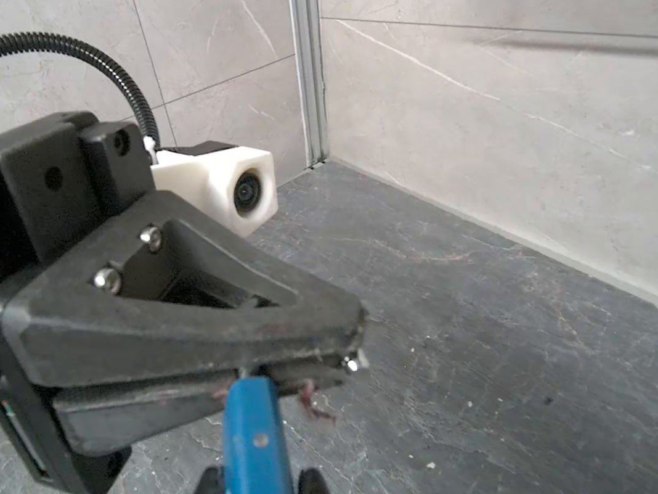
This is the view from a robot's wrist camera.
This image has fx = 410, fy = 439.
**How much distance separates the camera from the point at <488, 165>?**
Depth: 0.604 m.

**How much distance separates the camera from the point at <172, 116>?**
Depth: 0.660 m.

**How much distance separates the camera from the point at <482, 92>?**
Depth: 0.570 m.

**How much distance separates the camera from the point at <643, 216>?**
Depth: 0.490 m.

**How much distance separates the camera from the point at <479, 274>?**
Depth: 0.534 m.

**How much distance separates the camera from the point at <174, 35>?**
Depth: 0.616 m.

